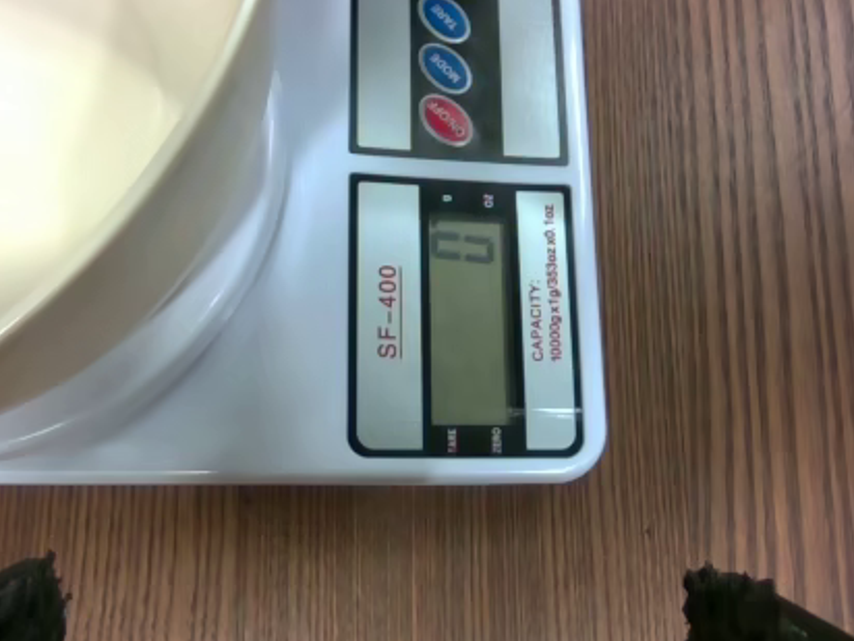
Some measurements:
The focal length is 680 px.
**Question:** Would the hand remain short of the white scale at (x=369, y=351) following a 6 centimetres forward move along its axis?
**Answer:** yes

